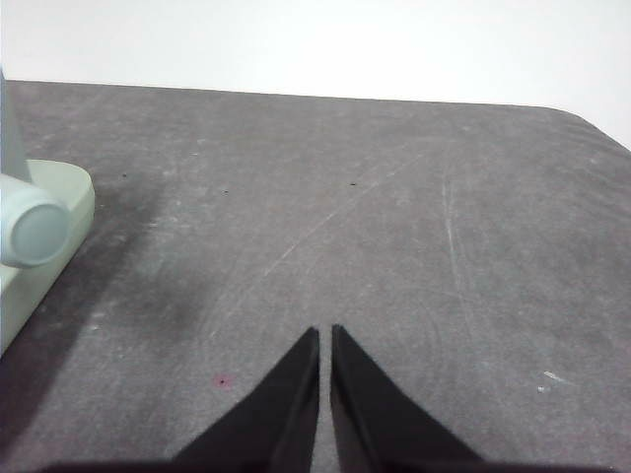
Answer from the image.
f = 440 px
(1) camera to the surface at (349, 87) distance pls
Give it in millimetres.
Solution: About 683 mm.
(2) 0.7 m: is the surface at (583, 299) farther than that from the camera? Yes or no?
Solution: No.
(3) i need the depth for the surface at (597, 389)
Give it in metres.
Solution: About 0.260 m.
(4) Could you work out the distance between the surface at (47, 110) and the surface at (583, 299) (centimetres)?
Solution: About 61.6 cm.
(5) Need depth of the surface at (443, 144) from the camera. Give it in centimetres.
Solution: About 56.1 cm.
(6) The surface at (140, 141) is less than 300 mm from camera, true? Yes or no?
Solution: No.
